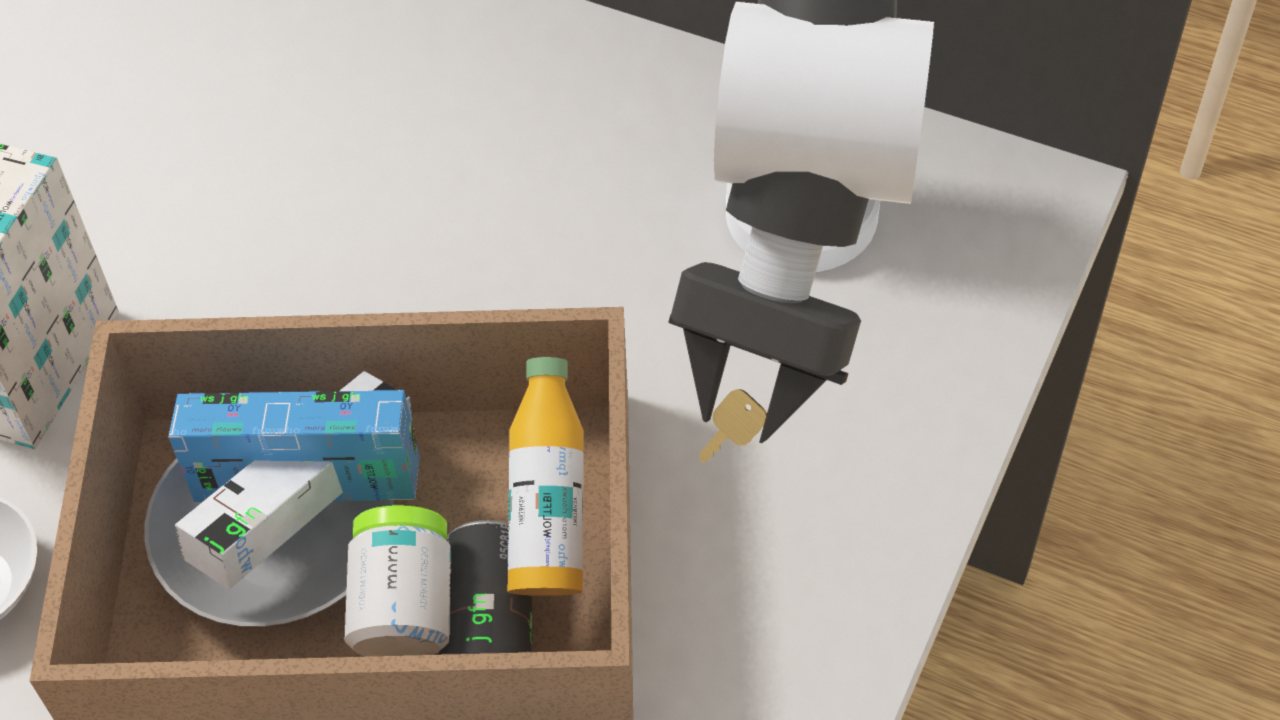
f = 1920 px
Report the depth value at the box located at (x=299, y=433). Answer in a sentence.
It's 4.5 feet away.
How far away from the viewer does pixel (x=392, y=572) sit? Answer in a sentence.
That's 4.4 feet.
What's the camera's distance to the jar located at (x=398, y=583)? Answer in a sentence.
It's about 4.3 feet away.
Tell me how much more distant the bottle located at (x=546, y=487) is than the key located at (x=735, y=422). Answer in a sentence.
The gap is 0.8 feet.
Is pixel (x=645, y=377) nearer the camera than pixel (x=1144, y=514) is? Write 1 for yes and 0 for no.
1
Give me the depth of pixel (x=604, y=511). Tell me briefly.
4.9 feet or so.
